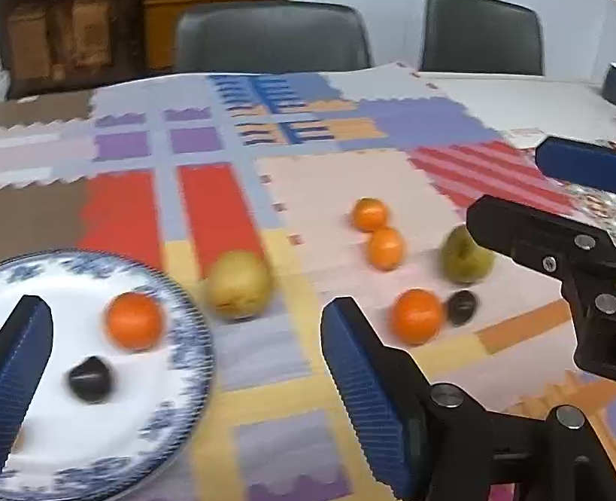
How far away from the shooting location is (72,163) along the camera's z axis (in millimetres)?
450

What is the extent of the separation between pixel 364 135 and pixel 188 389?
411 millimetres

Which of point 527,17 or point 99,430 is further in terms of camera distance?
point 527,17

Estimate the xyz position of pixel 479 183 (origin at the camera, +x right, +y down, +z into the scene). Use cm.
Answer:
(20.8, -7.1, 52.3)

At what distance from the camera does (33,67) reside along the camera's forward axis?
1.099 metres

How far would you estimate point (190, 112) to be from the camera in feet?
1.885

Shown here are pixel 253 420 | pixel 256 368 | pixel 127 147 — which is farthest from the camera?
pixel 127 147

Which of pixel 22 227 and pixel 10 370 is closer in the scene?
pixel 10 370

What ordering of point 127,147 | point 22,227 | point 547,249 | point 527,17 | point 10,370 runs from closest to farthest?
point 10,370 → point 547,249 → point 22,227 → point 127,147 → point 527,17

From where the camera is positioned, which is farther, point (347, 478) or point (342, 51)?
point (342, 51)

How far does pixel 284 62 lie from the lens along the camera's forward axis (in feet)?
2.438

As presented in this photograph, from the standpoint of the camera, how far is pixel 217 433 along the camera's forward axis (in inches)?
10.24

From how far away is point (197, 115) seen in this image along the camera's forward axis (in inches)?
22.34

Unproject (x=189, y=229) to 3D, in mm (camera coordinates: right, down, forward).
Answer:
(-104, -18, 398)

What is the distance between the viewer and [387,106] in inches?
26.10

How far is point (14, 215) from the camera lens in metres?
0.372

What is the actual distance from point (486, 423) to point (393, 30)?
1389 millimetres

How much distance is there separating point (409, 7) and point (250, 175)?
1065 mm

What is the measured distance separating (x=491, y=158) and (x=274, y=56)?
1.306ft

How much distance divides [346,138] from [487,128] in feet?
0.805

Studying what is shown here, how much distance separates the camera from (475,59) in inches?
38.82

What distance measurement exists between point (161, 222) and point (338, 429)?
0.238 meters

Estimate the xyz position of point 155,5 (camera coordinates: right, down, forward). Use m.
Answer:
(-0.389, -0.660, 1.072)
